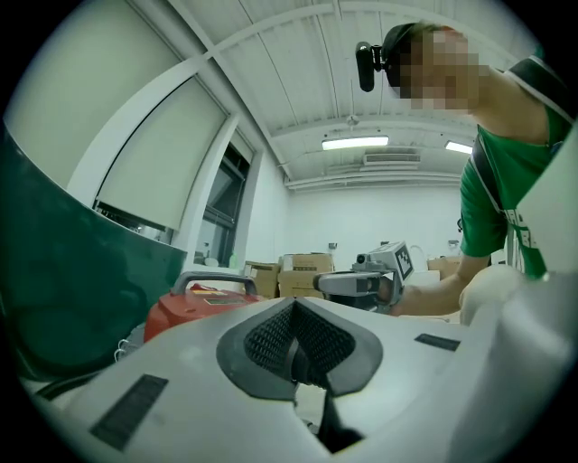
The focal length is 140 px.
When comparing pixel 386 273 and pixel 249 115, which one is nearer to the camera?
pixel 386 273

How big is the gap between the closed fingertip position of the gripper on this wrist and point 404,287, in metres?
0.201

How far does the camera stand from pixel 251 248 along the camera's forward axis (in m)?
1.853

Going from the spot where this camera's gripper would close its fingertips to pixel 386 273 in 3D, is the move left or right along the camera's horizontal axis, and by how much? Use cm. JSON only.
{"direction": "right", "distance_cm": 14.8}

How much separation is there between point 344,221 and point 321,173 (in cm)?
130.8

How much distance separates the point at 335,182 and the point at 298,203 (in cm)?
101.6

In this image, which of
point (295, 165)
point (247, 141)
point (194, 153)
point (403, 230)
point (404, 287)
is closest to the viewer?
point (404, 287)

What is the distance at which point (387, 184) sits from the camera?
2.656m

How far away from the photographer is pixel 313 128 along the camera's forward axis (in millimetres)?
1871

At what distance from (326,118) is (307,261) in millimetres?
2237

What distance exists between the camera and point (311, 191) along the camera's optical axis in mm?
3311

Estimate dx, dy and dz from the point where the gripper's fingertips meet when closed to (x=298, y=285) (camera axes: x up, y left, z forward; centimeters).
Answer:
(-49.7, -6.9, 121.5)

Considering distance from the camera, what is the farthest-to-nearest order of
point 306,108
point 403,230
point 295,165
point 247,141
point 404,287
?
1. point 295,165
2. point 403,230
3. point 247,141
4. point 306,108
5. point 404,287

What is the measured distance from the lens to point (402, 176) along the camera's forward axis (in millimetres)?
2351

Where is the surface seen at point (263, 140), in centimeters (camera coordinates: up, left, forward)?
(161.9, 49.3, 215.3)

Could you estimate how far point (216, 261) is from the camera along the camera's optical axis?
4.862 ft

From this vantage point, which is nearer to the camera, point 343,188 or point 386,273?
point 386,273

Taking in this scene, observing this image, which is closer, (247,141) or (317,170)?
(247,141)

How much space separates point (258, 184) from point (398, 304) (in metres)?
2.215

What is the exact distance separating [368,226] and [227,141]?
9.450ft

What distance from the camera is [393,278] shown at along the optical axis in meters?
0.184

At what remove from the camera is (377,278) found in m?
0.193

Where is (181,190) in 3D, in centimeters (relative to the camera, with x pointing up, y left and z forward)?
(39.4, 105.0, 108.3)

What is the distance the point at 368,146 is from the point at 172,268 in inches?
124.69

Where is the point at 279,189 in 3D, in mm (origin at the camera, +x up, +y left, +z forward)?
(889, 241, 2828)

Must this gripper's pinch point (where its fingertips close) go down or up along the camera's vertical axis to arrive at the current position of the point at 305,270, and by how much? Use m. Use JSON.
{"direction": "down", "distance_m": 0.349}

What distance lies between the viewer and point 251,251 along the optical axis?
1.848m
